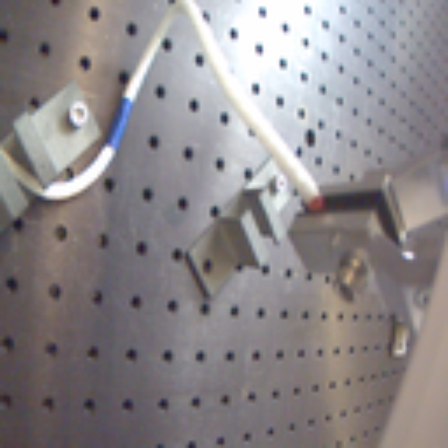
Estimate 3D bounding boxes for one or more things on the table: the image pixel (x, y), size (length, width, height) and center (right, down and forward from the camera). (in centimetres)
- gray metal bracket: [239, 236], [9.1, 3.1, 2.8], [2.0, 0.0, 24.5] cm

